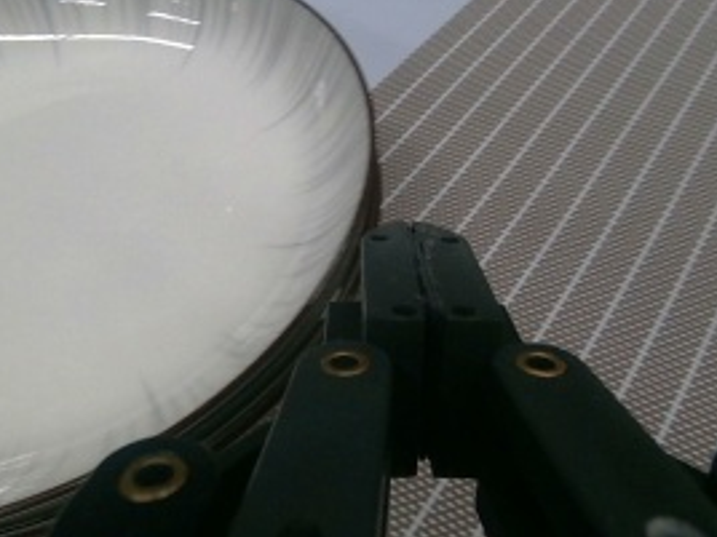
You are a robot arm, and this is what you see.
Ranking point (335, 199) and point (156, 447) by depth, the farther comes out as point (335, 199).
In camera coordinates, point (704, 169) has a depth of 195 mm.
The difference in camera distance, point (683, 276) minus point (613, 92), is -46 mm.
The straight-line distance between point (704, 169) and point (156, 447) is 199 mm.
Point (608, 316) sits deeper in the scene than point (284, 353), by 50 mm.
